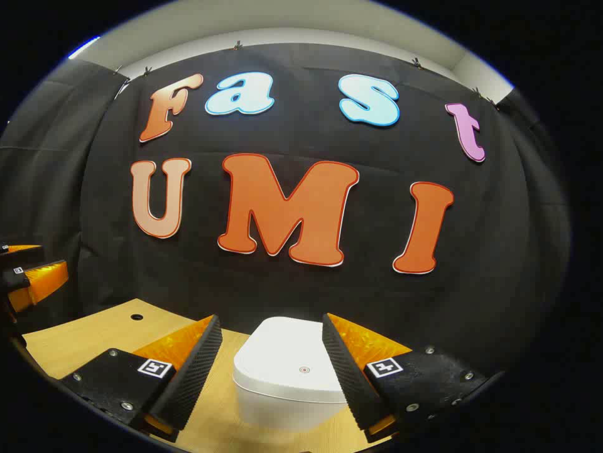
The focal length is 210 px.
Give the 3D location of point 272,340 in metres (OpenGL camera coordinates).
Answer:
(-0.041, -0.212, -0.280)

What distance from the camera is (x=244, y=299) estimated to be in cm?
57.2

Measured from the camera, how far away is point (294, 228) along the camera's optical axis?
53.3 centimetres

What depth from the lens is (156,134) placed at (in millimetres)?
551

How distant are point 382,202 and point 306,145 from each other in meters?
0.271

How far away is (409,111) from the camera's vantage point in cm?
48.5

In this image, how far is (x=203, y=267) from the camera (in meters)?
0.575

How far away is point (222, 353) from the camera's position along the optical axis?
45.9cm

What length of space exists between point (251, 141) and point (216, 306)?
2.002 ft

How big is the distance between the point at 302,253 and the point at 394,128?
0.509m

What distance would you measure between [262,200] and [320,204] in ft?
0.511

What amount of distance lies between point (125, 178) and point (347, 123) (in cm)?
86.4

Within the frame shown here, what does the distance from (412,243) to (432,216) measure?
10.8cm

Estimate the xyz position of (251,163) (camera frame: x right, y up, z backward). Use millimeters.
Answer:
(-135, 201, -528)

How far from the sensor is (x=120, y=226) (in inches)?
22.57

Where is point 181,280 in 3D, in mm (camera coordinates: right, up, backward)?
(-410, -214, -587)

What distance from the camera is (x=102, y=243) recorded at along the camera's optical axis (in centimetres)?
51.1

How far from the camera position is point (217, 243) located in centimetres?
56.0
